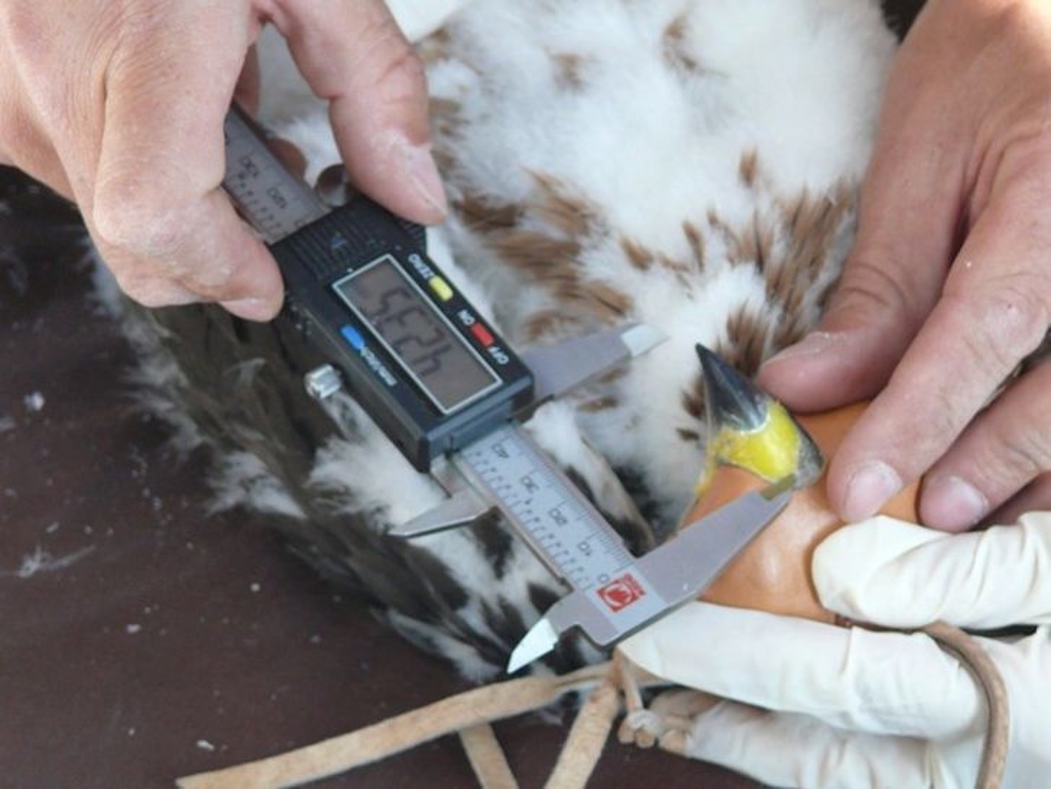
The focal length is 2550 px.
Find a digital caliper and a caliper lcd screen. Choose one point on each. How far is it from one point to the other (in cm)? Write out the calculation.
Digital caliper: pixel (466, 399), depth: about 59.8 cm
Caliper lcd screen: pixel (417, 334), depth: about 61.0 cm
Offset in the image plane: about 2.0 cm
Depth offset = 61.0 - 59.8 = 1.2 cm
Distance = sqrt(offset in the image plane^2 + depth offset^2) = sqrt(2.0^2 + 1.2^2) = 2.3 cm
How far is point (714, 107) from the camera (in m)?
0.68
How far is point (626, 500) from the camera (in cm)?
64.7
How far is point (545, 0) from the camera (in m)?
0.71
